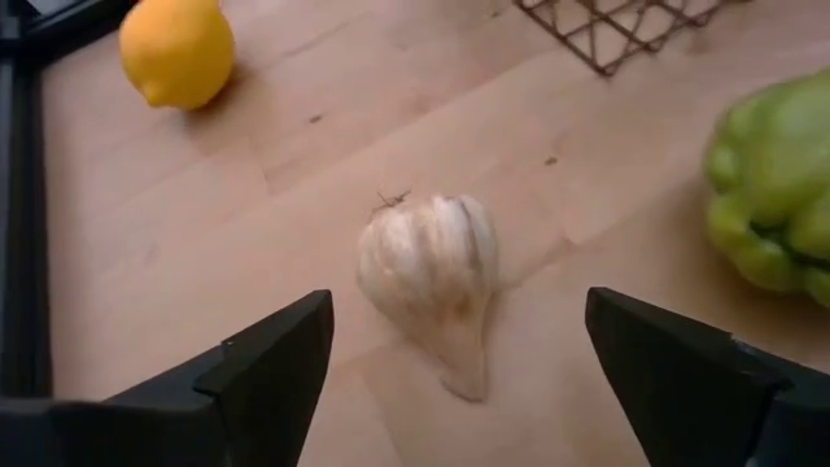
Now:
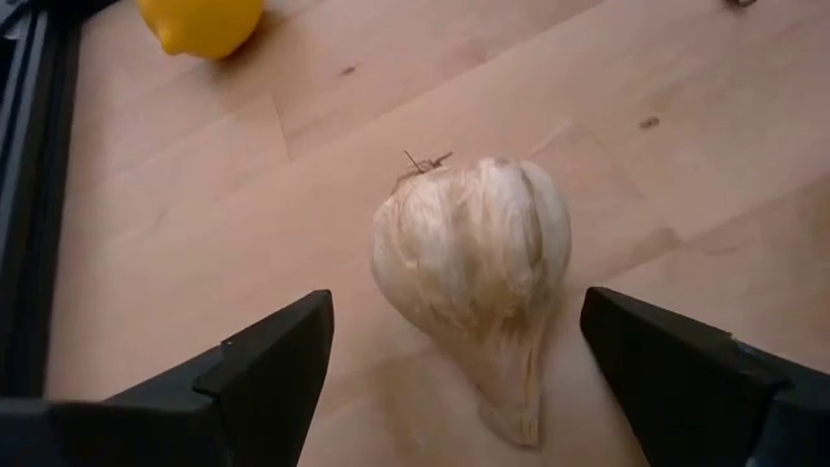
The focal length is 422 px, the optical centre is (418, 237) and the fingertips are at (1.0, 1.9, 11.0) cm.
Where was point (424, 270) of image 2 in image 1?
[398, 275]
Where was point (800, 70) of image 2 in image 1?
[648, 123]
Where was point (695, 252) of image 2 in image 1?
[586, 252]
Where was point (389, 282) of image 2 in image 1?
[372, 285]
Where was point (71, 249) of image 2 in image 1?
[62, 285]
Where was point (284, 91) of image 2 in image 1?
[259, 137]
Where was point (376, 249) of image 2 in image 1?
[362, 262]
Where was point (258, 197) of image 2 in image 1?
[245, 228]
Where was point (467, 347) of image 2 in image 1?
[430, 328]
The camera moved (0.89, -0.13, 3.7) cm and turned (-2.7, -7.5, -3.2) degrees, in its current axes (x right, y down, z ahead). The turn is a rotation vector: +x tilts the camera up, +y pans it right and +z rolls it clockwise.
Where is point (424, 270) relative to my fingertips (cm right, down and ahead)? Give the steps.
Same point in image 1: (398, 275)
Lens distortion: small
Without the rotation = (398, 275) rotated by (2.7, 7.5, 3.2) degrees = (452, 255)
Shift in x = 452 - 424 = 28 px
Pixels from centre = 452 - 418 = 34 px
Depth = (focal length · move right - pixels from centre · move ahead) / shift = (422 · 0.89 - 34 · 3.7) / 28 = (375.58 - 125.8) / 28 = 249.78 / 28 = 8.9 cm
Right of the camera = (x - centre x) · depth / focal length = (424 - 418) · 8.9 / 422 = 0.1 cm
Down from the camera = (y - centre y) · depth / focal length = (270 - 237) · 8.9 / 422 = 0.7 cm
Offset = (right, down, depth) - fingertips = (0.1, 0.7, 8.9) - (1.0, 1.9, 11.0) = (-0.9, -1.2, -2.1) cm
Between the fingers? no
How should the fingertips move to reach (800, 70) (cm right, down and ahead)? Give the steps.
Same point in image 1: (648, 123)
Lens distortion: small
Without the rotation = (648, 123) rotated by (2.7, 7.5, 3.2) degrees = (737, 106)
Shift in x = 737 - 800 = -63 px
Pixels from centre = 737 - 418 = 319 px
Depth = (focal length · move right - pixels from centre · move ahead) / shift = (422 · 0.89 - 319 · 3.7) / (-63) = (375.58 - 1180.3) / (-63) = -804.72 / (-63) = 12.8 cm
Right of the camera ≈ 11.8 cm
Down from the camera ≈ -5.1 cm
Offset = (right, down, depth) - fingertips = (11.8, -5.1, 12.8) - (1.0, 1.9, 11.0) = (10.8, -7.0, 1.8) cm
Between the fingers? no
